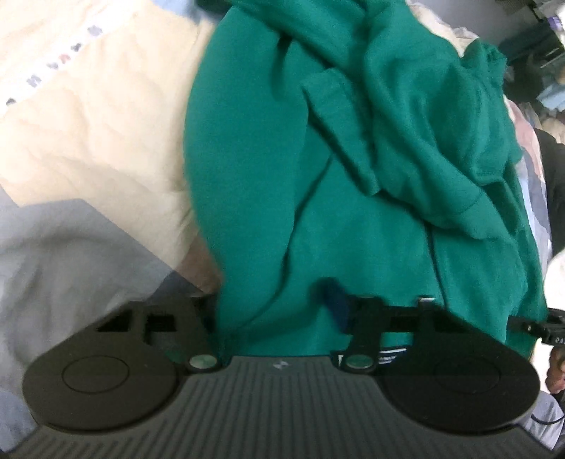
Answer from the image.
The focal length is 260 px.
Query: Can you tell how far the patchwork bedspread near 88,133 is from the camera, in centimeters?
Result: ~16.3 centimeters
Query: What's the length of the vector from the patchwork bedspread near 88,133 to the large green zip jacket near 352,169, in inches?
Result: ~9.0 inches
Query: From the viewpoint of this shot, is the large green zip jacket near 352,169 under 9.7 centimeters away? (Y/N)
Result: N
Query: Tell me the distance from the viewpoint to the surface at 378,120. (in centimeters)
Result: ~21.3 centimeters
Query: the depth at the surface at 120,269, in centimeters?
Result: ~14.9 centimeters
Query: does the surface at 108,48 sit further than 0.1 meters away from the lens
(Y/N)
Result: Y
